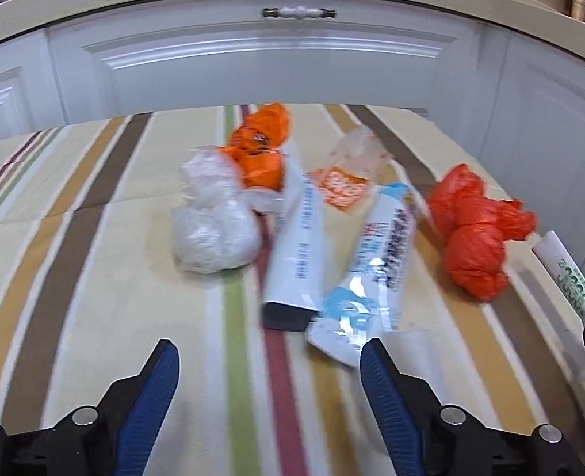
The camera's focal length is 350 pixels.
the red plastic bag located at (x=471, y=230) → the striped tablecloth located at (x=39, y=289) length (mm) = 274
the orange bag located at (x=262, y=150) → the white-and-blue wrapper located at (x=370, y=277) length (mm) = 125
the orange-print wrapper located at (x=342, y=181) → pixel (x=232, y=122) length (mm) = 187
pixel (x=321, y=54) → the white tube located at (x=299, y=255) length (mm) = 487
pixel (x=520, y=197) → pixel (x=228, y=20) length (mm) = 632
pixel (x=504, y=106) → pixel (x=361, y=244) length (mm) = 635
